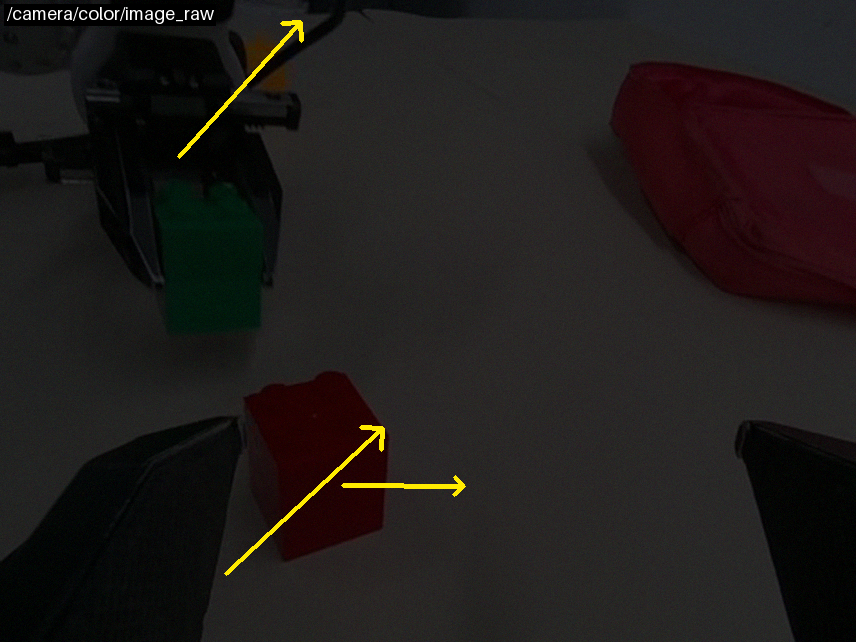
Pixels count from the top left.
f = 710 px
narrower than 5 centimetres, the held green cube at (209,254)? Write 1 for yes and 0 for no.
1
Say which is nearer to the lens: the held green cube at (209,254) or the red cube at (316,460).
the red cube
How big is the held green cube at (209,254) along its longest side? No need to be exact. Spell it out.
five centimetres
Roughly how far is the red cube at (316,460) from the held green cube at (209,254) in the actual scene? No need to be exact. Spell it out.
eight centimetres
